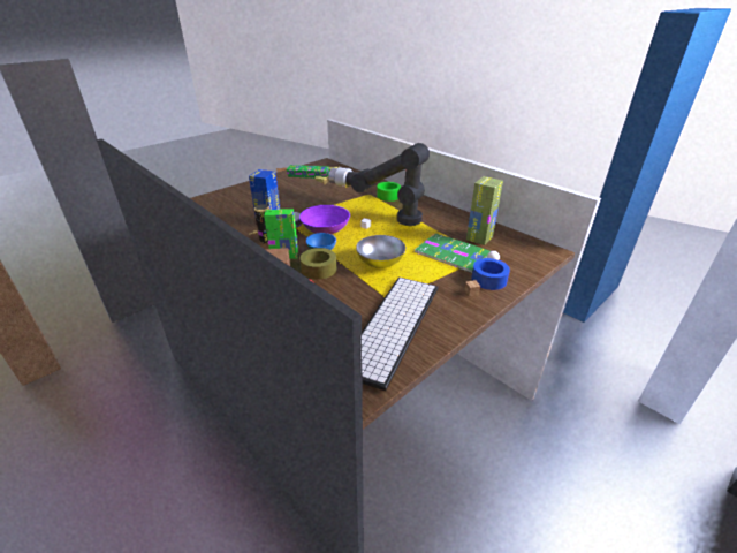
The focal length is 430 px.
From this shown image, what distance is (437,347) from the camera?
1.101 meters

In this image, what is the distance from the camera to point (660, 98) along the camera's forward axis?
1748 mm

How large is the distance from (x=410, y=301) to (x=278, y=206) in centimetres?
72.5

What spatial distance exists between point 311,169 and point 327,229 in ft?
1.392

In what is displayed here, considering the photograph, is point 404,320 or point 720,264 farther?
point 720,264

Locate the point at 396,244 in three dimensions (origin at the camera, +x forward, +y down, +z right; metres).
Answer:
(1.454, -0.108, 0.096)

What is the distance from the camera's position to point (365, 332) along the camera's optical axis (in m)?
1.118

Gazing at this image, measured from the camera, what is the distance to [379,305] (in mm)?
1216

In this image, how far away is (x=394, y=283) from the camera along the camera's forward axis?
1.305 meters

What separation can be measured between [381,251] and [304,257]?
27.2cm

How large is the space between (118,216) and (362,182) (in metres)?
1.356

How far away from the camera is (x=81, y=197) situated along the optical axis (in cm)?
203.8

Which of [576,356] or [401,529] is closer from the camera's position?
[401,529]

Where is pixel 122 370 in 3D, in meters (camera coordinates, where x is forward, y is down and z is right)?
(2.104, 0.464, -1.216)

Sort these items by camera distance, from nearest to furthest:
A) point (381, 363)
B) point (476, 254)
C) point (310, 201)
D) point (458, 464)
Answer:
point (381, 363) → point (476, 254) → point (458, 464) → point (310, 201)

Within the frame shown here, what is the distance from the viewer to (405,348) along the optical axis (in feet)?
3.525

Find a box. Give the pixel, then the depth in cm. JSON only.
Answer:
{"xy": [308, 172], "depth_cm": 182.8}

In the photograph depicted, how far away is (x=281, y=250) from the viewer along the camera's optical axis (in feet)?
4.464

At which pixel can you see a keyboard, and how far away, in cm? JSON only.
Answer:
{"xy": [393, 330], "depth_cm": 112.6}
